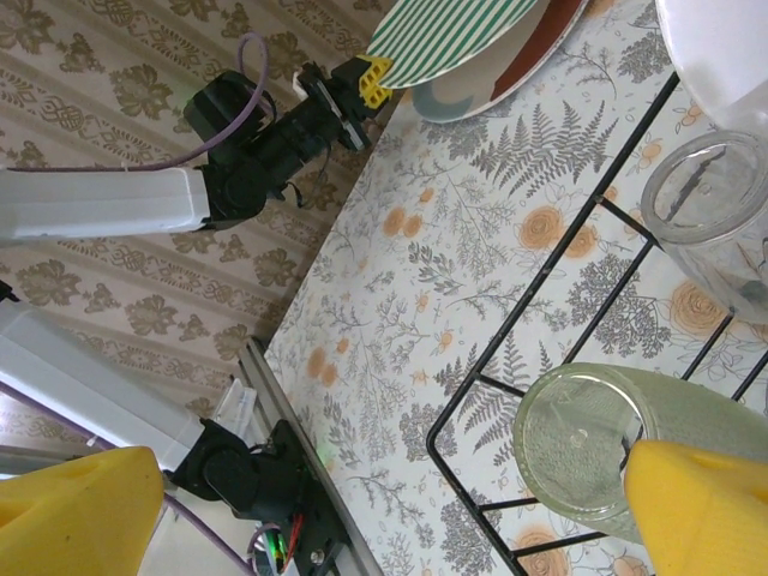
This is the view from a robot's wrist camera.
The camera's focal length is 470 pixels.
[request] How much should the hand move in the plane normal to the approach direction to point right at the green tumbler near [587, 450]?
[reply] The gripper should go 7.3 centimeters right and 5.5 centimeters down.
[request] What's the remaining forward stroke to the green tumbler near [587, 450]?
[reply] 6.0 centimeters or so.
